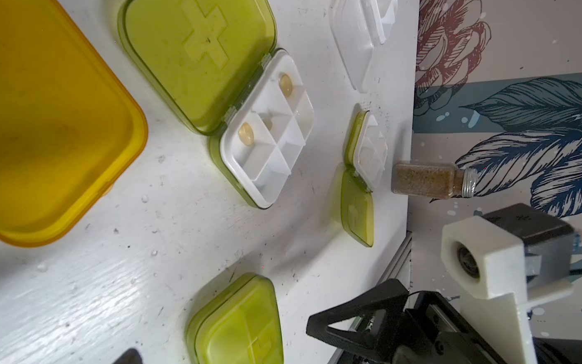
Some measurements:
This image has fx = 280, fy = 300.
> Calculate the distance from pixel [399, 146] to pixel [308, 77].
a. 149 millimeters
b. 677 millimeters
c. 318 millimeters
c.
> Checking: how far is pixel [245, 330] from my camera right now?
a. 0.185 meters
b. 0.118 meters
a.
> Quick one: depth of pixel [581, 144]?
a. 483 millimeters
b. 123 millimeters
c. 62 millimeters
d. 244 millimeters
a.
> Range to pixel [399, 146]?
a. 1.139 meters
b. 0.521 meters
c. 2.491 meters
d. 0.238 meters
b.
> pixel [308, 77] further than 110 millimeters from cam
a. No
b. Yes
b.
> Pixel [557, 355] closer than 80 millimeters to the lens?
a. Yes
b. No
b.
